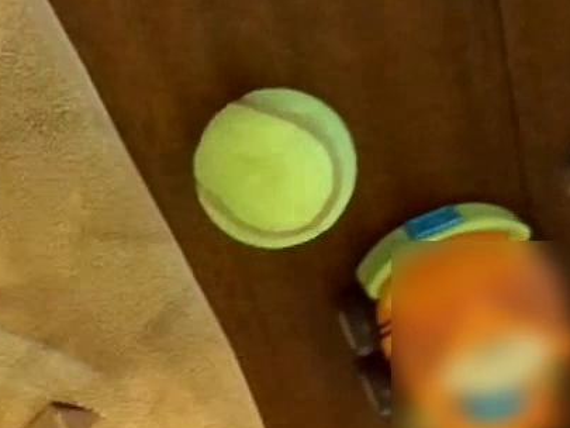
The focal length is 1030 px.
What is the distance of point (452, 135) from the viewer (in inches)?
19.10

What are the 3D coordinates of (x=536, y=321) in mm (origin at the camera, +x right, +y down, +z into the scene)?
(103, 47, 467)

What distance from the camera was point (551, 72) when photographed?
48.1cm

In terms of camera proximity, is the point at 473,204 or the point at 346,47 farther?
the point at 473,204

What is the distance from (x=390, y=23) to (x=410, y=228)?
0.095 meters

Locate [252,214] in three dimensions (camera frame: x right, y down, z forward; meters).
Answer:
(-0.013, 0.000, 0.405)

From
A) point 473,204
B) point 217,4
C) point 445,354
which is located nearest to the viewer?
point 217,4

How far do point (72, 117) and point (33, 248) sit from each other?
0.207 feet

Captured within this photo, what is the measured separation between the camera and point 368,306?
506 millimetres

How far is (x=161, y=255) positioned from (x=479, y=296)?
0.137 metres

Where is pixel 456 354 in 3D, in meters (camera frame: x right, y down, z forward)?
(0.071, 0.061, 0.463)

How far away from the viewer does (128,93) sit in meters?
0.434

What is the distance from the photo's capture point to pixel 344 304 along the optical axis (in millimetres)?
516

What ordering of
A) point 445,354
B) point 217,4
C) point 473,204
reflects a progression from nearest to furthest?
point 217,4 → point 445,354 → point 473,204

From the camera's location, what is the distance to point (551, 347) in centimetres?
47.0

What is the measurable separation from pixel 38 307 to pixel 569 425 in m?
0.298

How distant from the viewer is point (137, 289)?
47.6 cm

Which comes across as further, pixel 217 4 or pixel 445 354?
pixel 445 354

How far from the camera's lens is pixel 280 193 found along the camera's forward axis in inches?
15.78

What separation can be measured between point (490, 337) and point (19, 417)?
0.221 m

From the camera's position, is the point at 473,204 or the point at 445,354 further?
the point at 473,204

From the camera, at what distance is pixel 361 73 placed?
459mm

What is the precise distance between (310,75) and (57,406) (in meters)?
0.192
